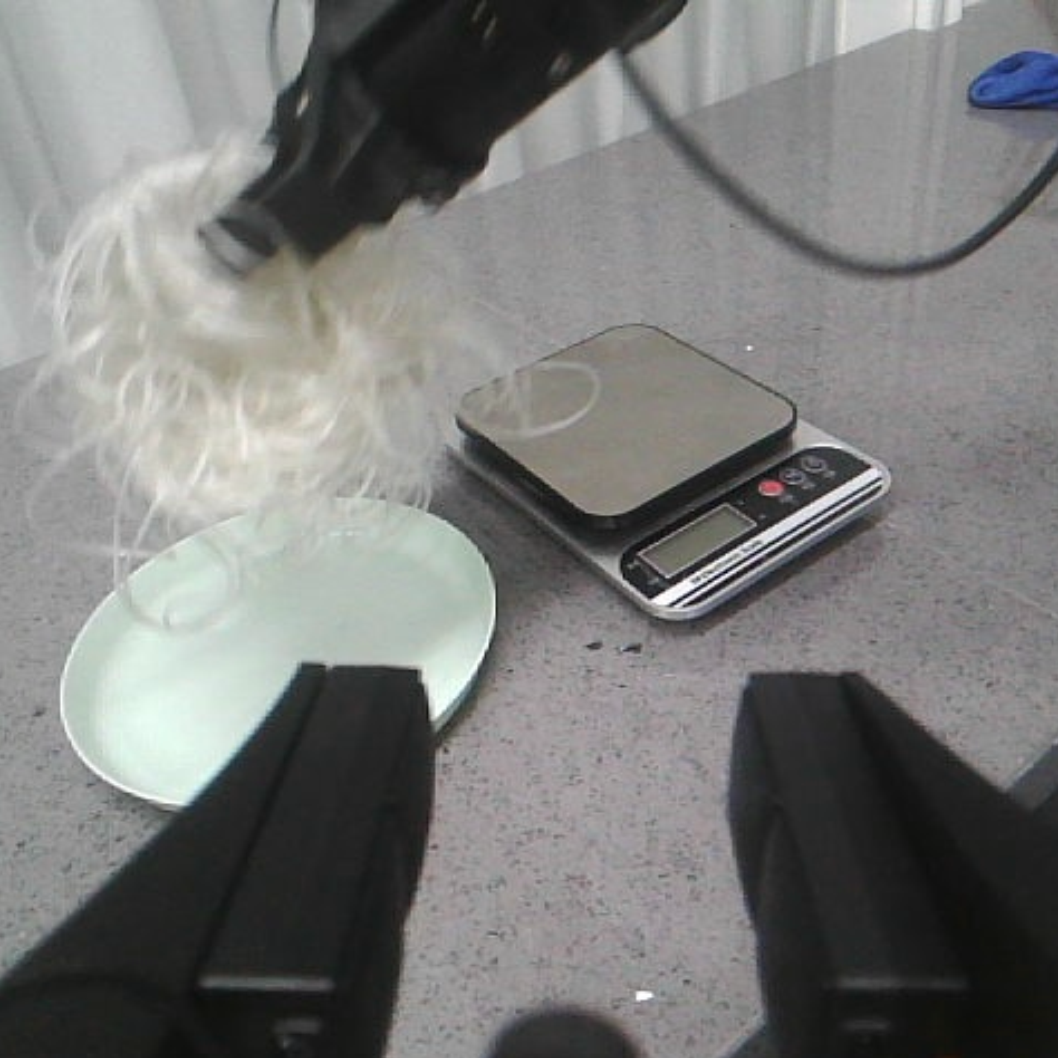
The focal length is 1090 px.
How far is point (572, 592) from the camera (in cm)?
50.2
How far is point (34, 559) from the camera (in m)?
0.562
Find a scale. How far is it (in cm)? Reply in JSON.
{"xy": [684, 478], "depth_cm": 51.0}
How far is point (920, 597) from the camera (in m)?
0.483
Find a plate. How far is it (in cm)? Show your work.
Location: (177, 668)
Edge pixels: (61, 704), (490, 579)
Apparent size = √((490 − 61)² + (704 − 579)²) = 447 px
Actual size ≈ 18.1 cm
Depth = focal length × actual size ÷ apparent size = 1090 × 18.1 ÷ 447 = 44.1 cm
